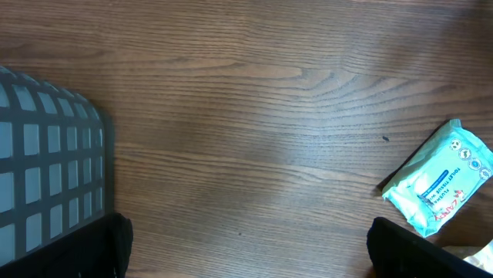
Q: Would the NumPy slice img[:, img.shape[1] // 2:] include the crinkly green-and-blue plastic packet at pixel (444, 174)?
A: yes
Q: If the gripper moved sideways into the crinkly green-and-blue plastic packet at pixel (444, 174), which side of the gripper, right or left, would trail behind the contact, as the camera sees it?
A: left
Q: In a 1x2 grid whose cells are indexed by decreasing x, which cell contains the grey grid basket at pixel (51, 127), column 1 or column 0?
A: column 1
